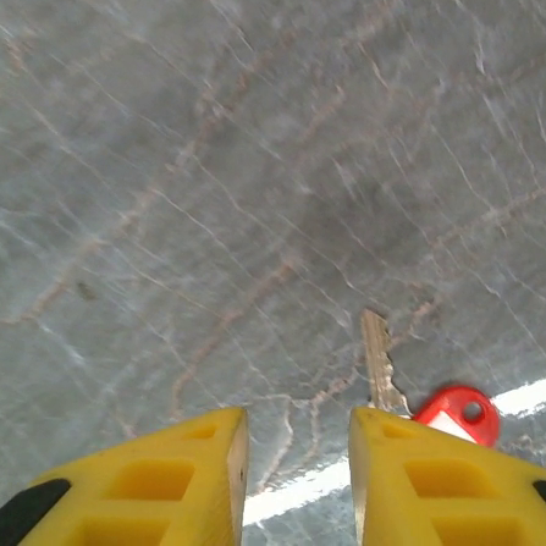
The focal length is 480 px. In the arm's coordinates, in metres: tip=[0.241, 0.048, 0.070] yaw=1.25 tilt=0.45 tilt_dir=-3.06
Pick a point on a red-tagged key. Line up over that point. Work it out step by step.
Red-tagged key: pixel (458, 414)
Going straight down, the gripper lands at: (333, 354)
Gap right in the image ≈ 0.037 m
Gap up in the image ≈ -0.016 m
Image right, in the arm's axes = (cos(yaw), sin(yaw)) = (cos(1.25), sin(1.25)) = (0.315, 0.949)
Image up, in the arm's axes = (-sin(yaw), cos(yaw)) = (-0.949, 0.315)
Move = gap right · image right + gap up · image up = 0.037 · (0.315, 0.949) + (-0.016) · (-0.949, 0.315) = (0.027, 0.030) m
New position = tip + move = (0.241, 0.048) + (0.027, 0.030) = (0.268, 0.078) m
Distance to move = √(0.027² + 0.030²) = 0.040 m
Lined up already (within 0.02 m)? 0.040 ≥ 0.02, so no
